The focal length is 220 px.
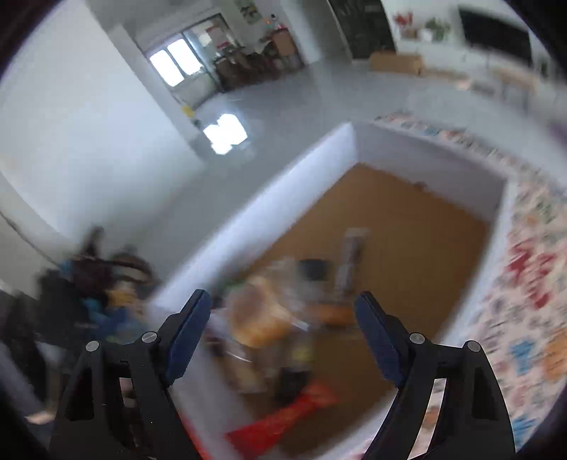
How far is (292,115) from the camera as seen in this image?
192.2 centimetres

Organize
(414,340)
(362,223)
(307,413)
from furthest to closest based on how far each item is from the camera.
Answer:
1. (362,223)
2. (307,413)
3. (414,340)

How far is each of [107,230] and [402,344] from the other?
2.057 metres

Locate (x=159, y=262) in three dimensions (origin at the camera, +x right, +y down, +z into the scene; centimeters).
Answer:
(-91.5, 20.7, 146.1)

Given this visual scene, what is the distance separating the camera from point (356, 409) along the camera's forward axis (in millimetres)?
157

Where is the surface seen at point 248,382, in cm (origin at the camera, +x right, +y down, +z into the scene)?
(-3.9, 18.0, 22.0)

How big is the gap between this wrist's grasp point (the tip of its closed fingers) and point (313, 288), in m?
0.138

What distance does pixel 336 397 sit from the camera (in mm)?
175

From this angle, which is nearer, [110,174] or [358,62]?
[110,174]

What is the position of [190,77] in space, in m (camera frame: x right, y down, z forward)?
(-1.761, -3.062, 3.188)

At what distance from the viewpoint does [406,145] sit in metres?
0.264

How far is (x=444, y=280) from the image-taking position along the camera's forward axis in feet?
0.637

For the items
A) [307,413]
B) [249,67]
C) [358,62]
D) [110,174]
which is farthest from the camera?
[249,67]

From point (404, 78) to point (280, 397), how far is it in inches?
106.51

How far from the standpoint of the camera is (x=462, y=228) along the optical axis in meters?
0.213

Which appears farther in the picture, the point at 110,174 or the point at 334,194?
the point at 110,174

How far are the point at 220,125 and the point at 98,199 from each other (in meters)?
1.796

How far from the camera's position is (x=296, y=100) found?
211.2 cm

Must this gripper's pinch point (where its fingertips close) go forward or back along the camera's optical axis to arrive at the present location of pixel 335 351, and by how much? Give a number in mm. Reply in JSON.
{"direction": "forward", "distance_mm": 77}

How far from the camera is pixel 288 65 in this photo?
2.921 meters

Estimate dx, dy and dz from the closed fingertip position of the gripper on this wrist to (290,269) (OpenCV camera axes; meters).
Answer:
(0.011, 0.008, 0.145)

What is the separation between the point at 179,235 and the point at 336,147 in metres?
1.481

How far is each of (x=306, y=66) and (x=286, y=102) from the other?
162.2cm

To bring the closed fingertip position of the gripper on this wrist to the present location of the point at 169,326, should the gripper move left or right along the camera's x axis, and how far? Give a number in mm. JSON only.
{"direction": "left", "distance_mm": 47}

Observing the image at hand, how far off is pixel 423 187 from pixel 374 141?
4.19 inches

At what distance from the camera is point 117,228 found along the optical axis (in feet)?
4.959

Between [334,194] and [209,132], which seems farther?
[209,132]
